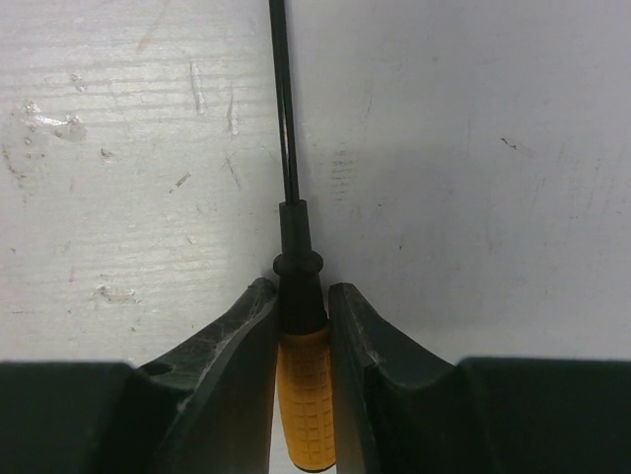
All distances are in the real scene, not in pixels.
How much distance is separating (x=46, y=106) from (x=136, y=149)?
2.8 centimetres

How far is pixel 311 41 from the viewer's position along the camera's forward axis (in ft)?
0.40

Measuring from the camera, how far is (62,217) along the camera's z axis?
13.8 cm

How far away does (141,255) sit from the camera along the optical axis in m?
0.14

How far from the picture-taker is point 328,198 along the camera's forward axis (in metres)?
0.14

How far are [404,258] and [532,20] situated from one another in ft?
0.27

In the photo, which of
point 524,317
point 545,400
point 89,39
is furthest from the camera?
point 524,317

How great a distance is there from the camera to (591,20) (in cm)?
12.4

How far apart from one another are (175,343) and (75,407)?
132 millimetres

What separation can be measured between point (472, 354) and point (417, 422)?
12.7cm

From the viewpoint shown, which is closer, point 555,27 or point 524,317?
point 555,27

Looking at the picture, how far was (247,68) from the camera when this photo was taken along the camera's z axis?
0.12 metres

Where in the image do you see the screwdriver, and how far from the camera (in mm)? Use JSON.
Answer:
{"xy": [306, 395], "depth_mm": 143}

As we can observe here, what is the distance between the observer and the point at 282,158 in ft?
0.44

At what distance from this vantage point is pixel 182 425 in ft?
0.16

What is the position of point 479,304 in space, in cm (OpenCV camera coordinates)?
(6.0, 2.5, 15.5)

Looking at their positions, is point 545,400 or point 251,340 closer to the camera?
point 545,400

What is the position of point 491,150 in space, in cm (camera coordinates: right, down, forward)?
(5.6, -2.7, 13.6)
